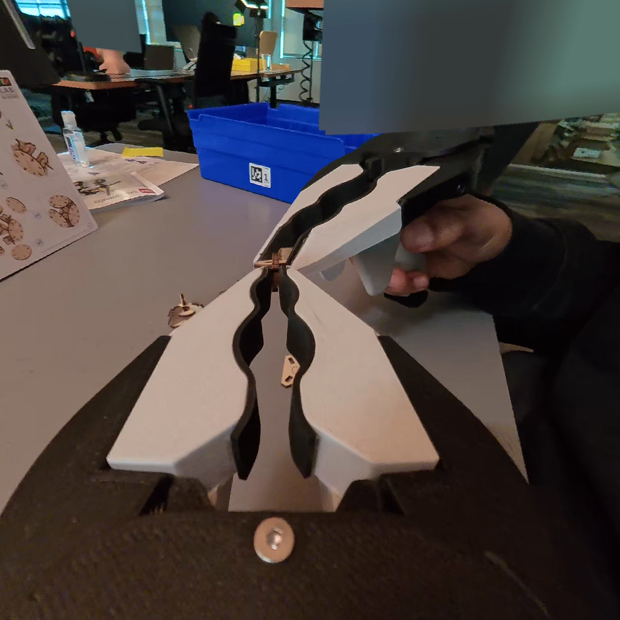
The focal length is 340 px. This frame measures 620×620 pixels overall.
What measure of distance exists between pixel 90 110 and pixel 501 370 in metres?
2.880

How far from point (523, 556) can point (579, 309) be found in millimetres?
288

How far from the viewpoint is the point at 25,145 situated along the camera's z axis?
1.063 ft

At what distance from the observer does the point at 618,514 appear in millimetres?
188

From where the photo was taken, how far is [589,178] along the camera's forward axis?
3.710 meters

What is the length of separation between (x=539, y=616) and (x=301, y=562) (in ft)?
0.099

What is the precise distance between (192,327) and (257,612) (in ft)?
0.225

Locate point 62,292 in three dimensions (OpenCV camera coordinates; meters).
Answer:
(-0.228, -0.016, 0.292)

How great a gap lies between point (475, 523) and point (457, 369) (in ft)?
0.736

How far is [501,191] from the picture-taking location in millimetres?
3116

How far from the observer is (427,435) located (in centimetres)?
7.2

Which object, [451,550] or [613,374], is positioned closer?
[451,550]

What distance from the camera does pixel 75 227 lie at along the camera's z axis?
368 mm

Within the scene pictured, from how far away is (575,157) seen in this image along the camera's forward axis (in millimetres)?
3914

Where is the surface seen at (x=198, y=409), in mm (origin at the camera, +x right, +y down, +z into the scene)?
(-25, 22, 73)

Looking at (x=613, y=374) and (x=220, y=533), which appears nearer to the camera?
(x=220, y=533)

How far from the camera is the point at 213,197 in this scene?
51.1 centimetres

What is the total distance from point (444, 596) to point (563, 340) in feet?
1.043

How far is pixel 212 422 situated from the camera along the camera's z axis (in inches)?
2.77

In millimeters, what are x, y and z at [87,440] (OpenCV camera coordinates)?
(-45, 26, 64)
